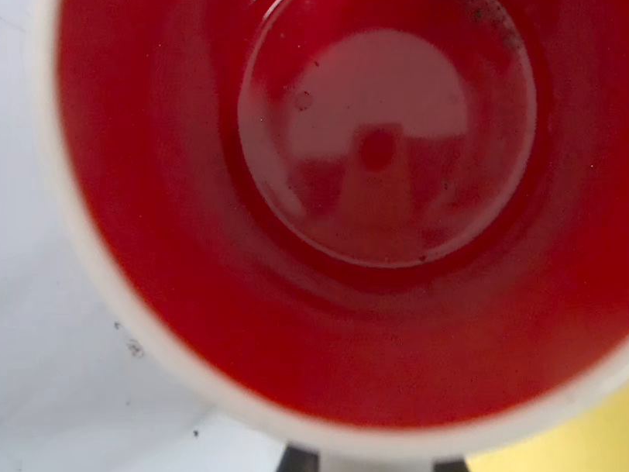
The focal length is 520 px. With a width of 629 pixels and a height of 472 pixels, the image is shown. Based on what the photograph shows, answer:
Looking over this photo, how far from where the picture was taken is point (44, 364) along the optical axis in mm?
173

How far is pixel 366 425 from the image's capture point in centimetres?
6.2

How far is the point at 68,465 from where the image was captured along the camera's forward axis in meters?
0.17

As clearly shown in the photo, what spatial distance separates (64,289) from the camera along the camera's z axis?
0.17m

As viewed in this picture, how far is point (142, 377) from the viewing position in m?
0.17
